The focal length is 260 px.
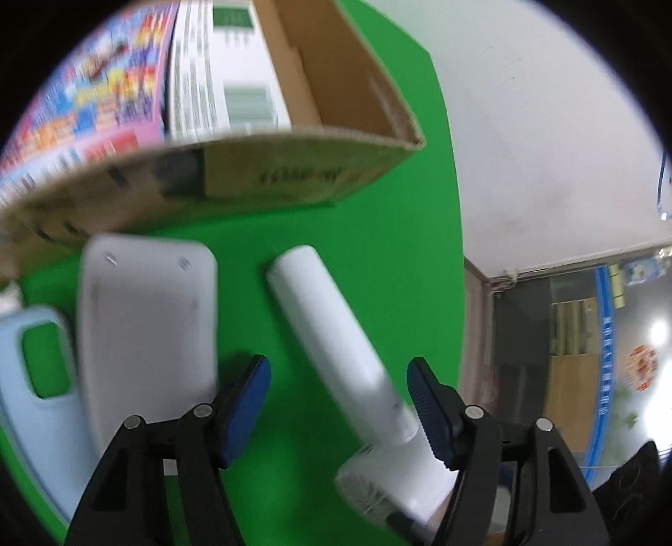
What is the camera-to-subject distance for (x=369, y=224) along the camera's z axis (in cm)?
19.1

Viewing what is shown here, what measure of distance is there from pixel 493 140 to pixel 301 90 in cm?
104.8

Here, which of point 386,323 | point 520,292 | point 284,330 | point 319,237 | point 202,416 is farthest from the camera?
point 520,292

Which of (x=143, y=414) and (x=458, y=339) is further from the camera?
(x=458, y=339)

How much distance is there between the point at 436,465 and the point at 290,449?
8.3 cm

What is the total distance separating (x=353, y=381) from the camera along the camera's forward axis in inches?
4.46

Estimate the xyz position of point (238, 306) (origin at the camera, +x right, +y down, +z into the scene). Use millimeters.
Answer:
(-50, 9, 125)

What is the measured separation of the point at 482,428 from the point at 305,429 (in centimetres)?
10.7

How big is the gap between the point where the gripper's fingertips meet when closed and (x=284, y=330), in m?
0.032

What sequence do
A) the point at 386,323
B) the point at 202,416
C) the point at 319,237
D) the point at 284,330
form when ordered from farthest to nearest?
the point at 386,323 → the point at 319,237 → the point at 284,330 → the point at 202,416

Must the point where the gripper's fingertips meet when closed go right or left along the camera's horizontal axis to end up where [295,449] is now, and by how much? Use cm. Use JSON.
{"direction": "left", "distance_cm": 2.5}

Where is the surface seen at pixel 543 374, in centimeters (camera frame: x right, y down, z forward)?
(159.1, 66.4, 145.2)

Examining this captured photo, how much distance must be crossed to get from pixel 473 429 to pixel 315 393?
100mm

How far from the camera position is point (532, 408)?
1431 millimetres

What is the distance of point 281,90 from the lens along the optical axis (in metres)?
0.138

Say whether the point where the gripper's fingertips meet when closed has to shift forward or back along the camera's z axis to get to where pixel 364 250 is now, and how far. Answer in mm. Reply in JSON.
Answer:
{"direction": "forward", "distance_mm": 54}

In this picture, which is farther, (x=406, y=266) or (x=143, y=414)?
(x=406, y=266)

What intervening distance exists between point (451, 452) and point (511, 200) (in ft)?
4.779

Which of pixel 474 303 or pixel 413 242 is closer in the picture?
pixel 413 242

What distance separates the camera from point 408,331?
0.207 metres

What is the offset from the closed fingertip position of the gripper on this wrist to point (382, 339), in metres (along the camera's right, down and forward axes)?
(0.034, 0.003, 0.057)

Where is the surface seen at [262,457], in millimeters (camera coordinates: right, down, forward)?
(-42, 96, 120)

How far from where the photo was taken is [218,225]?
12.1cm

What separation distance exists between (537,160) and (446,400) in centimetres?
126.0

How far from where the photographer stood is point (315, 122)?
0.155 metres

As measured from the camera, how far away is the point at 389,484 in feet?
0.300

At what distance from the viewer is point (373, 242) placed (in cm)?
19.1
